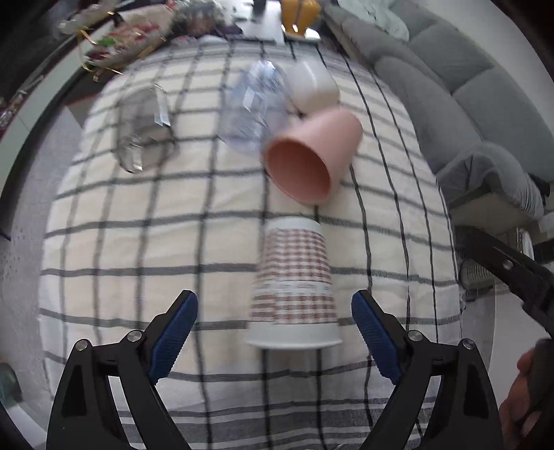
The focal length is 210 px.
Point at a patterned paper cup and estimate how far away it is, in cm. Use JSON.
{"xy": [294, 280], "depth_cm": 13.9}
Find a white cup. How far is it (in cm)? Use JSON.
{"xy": [312, 87], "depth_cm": 22.1}
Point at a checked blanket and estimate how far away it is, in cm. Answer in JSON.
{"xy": [139, 242], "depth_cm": 18.5}
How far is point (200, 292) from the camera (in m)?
0.183
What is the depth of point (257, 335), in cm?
12.8
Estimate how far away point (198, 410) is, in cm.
14.7
